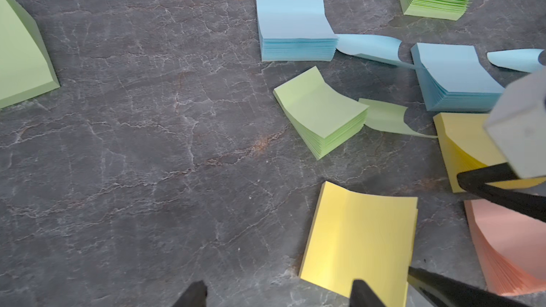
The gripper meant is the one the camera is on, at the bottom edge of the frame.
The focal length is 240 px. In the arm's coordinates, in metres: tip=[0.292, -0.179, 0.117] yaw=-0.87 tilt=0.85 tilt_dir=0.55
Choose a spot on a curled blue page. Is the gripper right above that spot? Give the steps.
Curled blue page: at (519, 59)
Where the gripper would land: (251, 276)
Offset right in the image: about 0.322 m
Offset up in the image: about 0.222 m
Image right, in the arm's axes = (cos(yaw), sin(yaw)) = (cos(-0.87), sin(-0.87)) = (0.645, -0.764)
Image up, in the arm's axes = (-sin(yaw), cos(yaw)) = (0.764, 0.645)
Move = offset right * image right + offset up * image up = 0.322 * (0.645, -0.764) + 0.222 * (0.764, 0.645) = (0.377, -0.103) m
New position = tip + move = (0.292, -0.179) + (0.377, -0.103) = (0.669, -0.282) m
Distance to move = sqrt(0.377^2 + (-0.103)^2) = 0.391 m
Lined up (within 0.02 m)? 0.391 >= 0.02, so no
